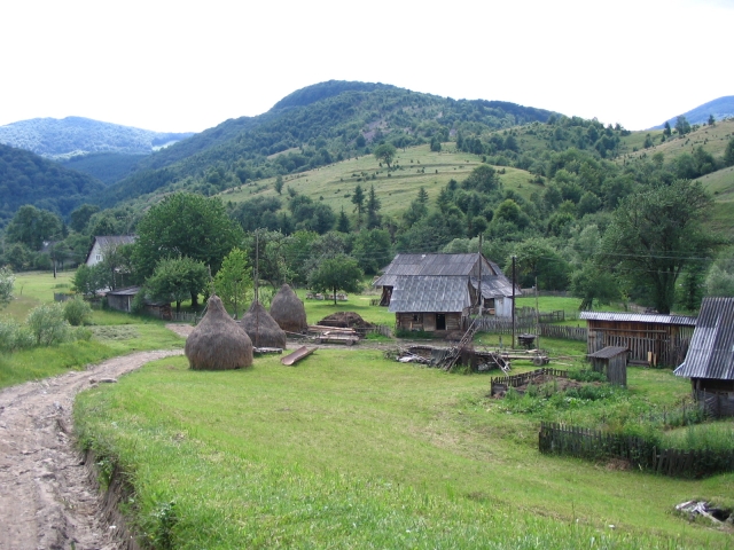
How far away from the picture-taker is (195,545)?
30.8 ft

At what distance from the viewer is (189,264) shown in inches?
2210

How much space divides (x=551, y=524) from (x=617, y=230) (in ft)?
127

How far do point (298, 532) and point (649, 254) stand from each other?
135ft

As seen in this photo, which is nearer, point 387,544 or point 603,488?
point 387,544

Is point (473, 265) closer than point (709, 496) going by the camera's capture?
No

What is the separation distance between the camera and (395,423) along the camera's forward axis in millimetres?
21438

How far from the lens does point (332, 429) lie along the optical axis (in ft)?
63.7

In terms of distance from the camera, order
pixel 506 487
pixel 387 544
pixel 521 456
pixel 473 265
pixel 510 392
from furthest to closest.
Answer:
pixel 473 265 > pixel 510 392 > pixel 521 456 > pixel 506 487 > pixel 387 544

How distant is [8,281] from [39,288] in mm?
32220

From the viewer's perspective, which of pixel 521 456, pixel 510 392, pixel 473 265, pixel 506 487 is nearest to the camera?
pixel 506 487

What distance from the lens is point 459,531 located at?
31.2 ft

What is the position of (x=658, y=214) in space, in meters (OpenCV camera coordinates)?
(19.44, -4.01, 44.34)

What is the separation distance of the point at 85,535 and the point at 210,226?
51559 mm

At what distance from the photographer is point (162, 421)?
17.7m

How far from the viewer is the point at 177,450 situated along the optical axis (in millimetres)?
14117

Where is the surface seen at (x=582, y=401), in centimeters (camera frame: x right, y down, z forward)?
(794, 468, 2458)

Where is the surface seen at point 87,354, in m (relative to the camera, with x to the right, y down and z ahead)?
(-14.30, 4.08, 34.09)

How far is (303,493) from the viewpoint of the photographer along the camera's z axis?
1096cm

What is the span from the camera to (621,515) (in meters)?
13.5

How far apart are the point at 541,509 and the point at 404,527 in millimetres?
4612

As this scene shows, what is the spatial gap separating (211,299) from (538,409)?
1795 cm

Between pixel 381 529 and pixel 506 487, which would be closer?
pixel 381 529
